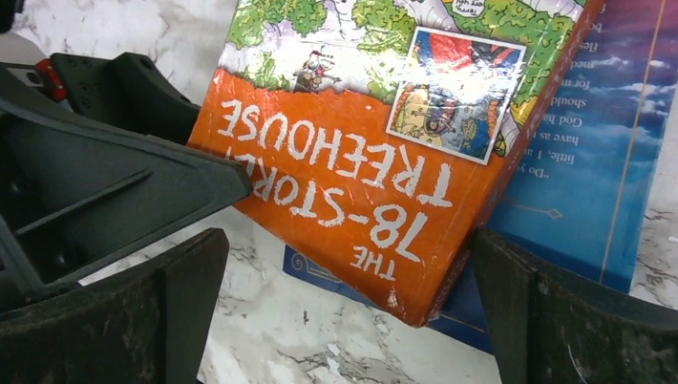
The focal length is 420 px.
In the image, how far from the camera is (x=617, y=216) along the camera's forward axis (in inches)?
4.98

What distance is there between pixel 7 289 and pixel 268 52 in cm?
14.4

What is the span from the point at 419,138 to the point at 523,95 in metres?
0.035

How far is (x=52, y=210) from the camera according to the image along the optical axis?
0.162 metres

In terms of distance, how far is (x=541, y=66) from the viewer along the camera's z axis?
11.9 cm

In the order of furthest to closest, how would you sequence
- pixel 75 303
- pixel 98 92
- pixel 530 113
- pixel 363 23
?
pixel 98 92 > pixel 363 23 > pixel 530 113 > pixel 75 303

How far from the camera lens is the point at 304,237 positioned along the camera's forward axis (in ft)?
0.537

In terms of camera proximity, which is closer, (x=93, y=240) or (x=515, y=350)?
(x=515, y=350)

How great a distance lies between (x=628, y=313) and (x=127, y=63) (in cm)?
25.4

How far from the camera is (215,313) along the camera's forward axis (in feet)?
1.004

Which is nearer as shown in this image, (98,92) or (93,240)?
(93,240)

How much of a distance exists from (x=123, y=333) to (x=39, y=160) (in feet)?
0.344

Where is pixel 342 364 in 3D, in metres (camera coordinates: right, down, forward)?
(0.002, 0.102, 0.247)

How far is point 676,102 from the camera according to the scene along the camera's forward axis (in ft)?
0.502

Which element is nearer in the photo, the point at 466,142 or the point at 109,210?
the point at 466,142

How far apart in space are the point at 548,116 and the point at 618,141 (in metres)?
0.023

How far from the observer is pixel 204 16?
0.984 feet

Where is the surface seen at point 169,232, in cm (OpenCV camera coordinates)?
(-6.2, 1.5, 15.7)

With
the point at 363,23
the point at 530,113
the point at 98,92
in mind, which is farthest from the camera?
the point at 98,92

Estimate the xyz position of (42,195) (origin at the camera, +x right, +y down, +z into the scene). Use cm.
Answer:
(-11.1, 0.1, 16.1)

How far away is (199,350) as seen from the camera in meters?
0.127

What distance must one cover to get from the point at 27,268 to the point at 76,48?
0.324 meters

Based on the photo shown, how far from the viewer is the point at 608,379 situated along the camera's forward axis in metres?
0.065
